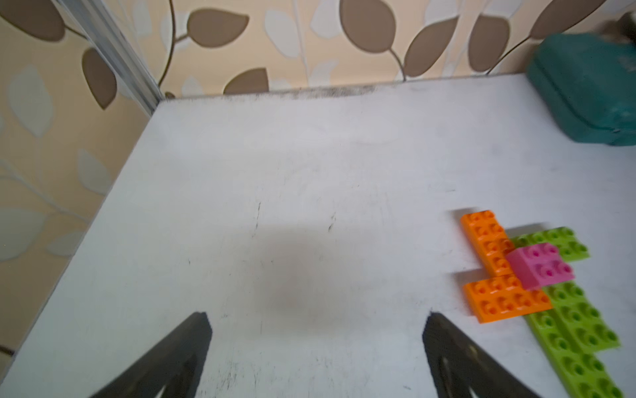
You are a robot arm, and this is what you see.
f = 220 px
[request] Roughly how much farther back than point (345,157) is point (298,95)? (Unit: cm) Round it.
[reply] 9 centimetres more distance.
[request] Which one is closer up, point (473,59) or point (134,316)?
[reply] Point (134,316) is the nearer one.
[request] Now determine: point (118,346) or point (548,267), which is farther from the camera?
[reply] It would be point (118,346).
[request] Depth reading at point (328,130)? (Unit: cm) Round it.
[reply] Roughly 36 centimetres from the viewpoint.
